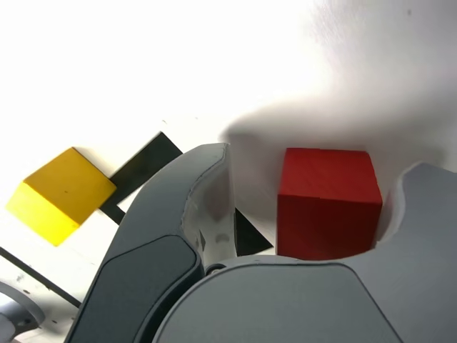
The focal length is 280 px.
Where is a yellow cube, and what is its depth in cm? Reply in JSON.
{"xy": [54, 200], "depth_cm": 16.1}
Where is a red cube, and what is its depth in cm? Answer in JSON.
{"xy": [329, 196], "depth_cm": 10.6}
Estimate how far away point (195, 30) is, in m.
0.125
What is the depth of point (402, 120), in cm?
12.4
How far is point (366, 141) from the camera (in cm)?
13.3
